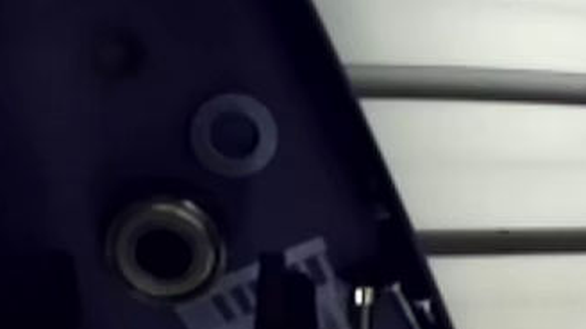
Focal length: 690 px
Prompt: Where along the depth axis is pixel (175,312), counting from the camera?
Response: The estimated depth of pixel (175,312) from the camera is 20.3 centimetres.

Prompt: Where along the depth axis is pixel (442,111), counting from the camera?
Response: The estimated depth of pixel (442,111) from the camera is 18.9 centimetres.

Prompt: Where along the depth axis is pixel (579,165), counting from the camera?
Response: The estimated depth of pixel (579,165) from the camera is 19.6 centimetres.

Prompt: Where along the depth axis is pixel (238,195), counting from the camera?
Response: The estimated depth of pixel (238,195) from the camera is 18.9 centimetres.

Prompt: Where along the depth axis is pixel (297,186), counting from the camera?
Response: The estimated depth of pixel (297,186) from the camera is 18.9 centimetres.

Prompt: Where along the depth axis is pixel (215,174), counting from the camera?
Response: The estimated depth of pixel (215,174) from the camera is 18.6 centimetres.

